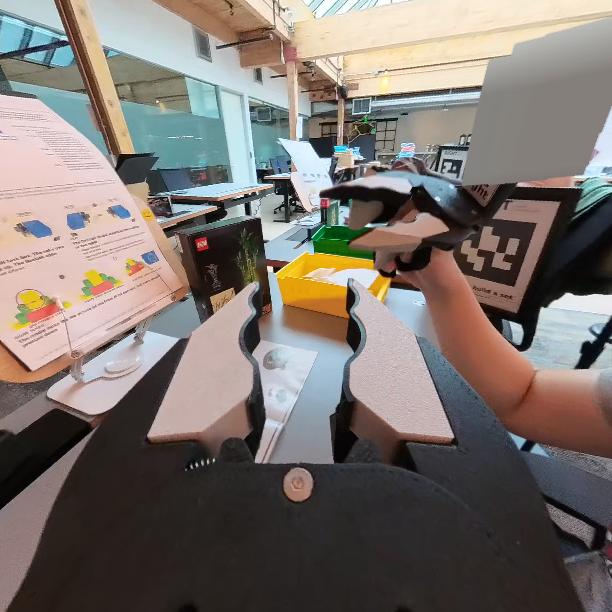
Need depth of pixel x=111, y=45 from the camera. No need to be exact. 350 cm.
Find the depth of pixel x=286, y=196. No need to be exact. 485 cm.
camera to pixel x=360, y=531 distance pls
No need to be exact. 4 cm.
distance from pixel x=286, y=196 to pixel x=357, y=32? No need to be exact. 329 cm.
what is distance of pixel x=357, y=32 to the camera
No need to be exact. 475 cm.
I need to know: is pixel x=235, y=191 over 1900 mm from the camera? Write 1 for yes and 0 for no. 1
